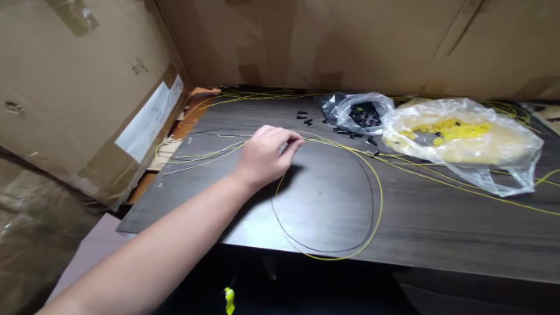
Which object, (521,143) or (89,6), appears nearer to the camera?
(89,6)

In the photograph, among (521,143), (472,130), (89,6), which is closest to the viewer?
(89,6)

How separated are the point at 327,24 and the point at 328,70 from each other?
0.481 ft

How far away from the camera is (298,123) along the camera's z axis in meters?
0.544

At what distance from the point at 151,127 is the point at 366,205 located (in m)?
0.428

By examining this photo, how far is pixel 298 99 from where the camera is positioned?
0.610 meters

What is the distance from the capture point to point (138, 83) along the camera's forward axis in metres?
0.413

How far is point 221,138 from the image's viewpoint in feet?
1.706

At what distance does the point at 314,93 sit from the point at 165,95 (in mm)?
365

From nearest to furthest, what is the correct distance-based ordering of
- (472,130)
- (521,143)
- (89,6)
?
(89,6)
(521,143)
(472,130)

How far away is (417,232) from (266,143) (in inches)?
10.39

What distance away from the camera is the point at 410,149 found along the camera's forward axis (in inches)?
18.15

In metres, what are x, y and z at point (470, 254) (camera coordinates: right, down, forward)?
(0.240, 0.155, 0.359)

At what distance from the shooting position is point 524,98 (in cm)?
57.6

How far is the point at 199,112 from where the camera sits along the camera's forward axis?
61.0 cm

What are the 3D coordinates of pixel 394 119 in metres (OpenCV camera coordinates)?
(0.240, -0.106, 0.504)

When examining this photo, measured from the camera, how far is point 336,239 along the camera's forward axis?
14.81 inches

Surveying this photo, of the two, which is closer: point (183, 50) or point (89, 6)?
point (89, 6)

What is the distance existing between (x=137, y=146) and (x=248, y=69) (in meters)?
0.359

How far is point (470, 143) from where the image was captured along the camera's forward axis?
450 millimetres

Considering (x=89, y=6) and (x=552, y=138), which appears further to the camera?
(x=552, y=138)

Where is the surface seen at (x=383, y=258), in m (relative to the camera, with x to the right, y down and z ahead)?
(0.131, 0.162, 0.363)

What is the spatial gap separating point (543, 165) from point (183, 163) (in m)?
0.695
